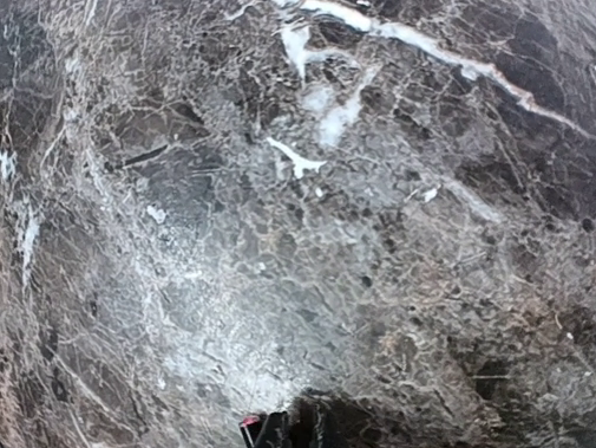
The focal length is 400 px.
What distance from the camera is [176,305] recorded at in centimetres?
11.2

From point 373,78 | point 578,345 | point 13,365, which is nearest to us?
point 578,345

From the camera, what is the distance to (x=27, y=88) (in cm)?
15.0

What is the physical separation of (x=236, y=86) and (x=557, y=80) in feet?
0.306

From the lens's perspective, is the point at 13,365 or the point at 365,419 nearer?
the point at 365,419

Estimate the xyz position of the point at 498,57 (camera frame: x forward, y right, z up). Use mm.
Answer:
(96, 55, 46)

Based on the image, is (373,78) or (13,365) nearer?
(373,78)

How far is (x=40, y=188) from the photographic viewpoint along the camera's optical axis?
137 millimetres

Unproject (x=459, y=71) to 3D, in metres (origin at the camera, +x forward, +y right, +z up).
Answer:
(0.099, 0.044, 0.041)

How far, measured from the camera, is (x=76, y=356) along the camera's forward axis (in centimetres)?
12.1

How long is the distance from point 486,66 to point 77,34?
160 millimetres

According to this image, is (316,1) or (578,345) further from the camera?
(316,1)

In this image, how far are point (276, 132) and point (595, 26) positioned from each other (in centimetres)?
10.3

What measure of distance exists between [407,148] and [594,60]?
64 millimetres

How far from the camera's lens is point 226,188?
0.113 meters

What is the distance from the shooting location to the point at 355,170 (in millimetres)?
103

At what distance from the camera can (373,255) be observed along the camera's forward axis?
0.099 m

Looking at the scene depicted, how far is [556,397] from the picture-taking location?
0.081 m

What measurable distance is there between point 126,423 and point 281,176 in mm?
93

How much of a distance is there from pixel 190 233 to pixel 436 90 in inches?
3.12

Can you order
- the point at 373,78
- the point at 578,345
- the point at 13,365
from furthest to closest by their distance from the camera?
the point at 13,365, the point at 373,78, the point at 578,345

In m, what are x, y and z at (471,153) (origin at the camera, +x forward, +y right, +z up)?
(0.095, 0.044, 0.018)

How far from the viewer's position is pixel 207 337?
0.356 feet
